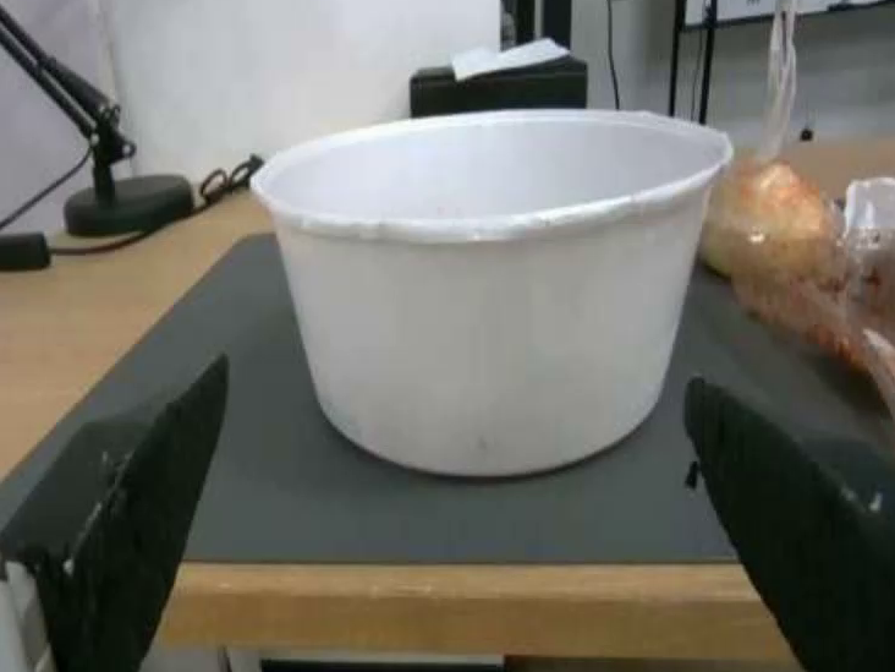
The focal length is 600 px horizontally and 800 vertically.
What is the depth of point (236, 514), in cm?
26.1
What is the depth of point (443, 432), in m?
0.248
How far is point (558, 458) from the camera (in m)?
0.257
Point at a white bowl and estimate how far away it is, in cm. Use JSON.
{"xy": [488, 266], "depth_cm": 20.8}
